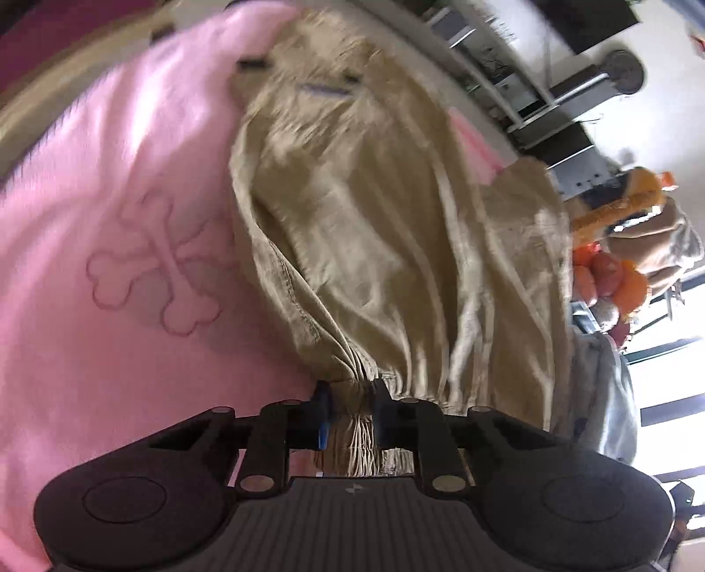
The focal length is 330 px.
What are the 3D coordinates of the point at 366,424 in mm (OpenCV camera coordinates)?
(6, 48, 141)

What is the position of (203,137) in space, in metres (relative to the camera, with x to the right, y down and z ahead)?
(-0.105, -0.125, 0.189)

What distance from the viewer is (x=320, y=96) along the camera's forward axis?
0.257 metres

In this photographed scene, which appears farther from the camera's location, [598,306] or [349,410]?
[598,306]

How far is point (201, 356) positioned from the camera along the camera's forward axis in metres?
0.160

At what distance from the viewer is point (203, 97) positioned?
19.6 cm

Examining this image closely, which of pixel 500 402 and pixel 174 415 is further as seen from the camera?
pixel 500 402

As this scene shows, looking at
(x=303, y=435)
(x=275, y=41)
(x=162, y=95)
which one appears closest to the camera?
(x=303, y=435)

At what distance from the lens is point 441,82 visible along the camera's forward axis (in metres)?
1.536

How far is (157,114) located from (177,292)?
13.9 centimetres

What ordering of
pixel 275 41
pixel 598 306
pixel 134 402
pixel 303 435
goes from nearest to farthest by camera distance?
pixel 303 435
pixel 134 402
pixel 275 41
pixel 598 306

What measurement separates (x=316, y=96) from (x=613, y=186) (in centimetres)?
44.0

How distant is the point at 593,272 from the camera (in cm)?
49.0

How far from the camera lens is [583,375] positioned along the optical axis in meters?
0.344

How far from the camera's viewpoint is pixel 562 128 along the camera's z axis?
1.691m

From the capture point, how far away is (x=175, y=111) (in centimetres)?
18.0

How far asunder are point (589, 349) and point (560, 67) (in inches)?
90.70

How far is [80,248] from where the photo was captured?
0.425 ft

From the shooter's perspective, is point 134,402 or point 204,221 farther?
point 204,221

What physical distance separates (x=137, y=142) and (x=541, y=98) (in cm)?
238.1

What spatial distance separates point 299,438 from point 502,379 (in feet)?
0.765

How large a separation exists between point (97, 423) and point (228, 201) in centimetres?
15.0

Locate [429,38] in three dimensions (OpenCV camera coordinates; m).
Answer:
(0.493, -1.806, 1.534)
